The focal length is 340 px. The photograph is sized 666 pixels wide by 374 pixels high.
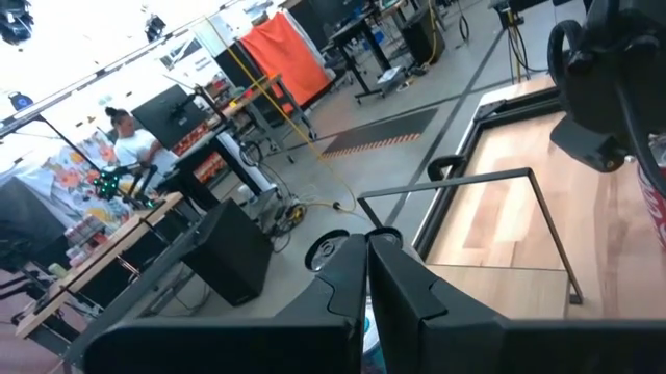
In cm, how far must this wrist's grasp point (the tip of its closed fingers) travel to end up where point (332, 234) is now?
23.8

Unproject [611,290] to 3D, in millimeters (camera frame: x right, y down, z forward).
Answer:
(286, 104, 346)

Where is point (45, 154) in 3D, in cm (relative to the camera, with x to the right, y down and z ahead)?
(-300.6, -37.2, 344.6)

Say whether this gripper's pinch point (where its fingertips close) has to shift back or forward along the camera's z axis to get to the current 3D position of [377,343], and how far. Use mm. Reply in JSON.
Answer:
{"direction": "forward", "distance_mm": 134}

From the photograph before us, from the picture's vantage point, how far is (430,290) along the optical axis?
2.66 inches

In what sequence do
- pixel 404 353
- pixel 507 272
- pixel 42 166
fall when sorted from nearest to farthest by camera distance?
pixel 404 353 → pixel 507 272 → pixel 42 166

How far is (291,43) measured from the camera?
4865 mm

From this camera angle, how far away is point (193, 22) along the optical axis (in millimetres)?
4705

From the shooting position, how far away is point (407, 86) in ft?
13.854

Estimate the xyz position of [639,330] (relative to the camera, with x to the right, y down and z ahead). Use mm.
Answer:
(31, 15, 34)

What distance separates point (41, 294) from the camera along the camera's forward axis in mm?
2569

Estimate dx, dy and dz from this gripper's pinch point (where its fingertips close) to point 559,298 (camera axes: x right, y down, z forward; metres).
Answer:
(0.207, 0.087, 0.215)

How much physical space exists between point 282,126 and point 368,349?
4.853 m

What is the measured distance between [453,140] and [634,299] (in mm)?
2375

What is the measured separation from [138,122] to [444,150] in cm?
243.5

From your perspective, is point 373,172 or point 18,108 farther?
point 18,108

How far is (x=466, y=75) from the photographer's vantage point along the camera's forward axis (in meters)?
3.434

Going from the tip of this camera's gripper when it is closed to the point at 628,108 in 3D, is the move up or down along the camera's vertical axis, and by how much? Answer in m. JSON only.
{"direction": "up", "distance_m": 0.066}

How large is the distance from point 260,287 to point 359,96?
11.286ft

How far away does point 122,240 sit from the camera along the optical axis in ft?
7.873

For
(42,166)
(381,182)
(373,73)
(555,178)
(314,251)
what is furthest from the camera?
(373,73)

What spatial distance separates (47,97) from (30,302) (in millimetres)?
2504

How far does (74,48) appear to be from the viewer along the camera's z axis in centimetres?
393.2

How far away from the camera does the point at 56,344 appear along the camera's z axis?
7.585ft

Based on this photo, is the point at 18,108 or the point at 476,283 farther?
the point at 18,108

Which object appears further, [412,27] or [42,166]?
[412,27]

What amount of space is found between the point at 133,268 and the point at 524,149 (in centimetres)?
311.3
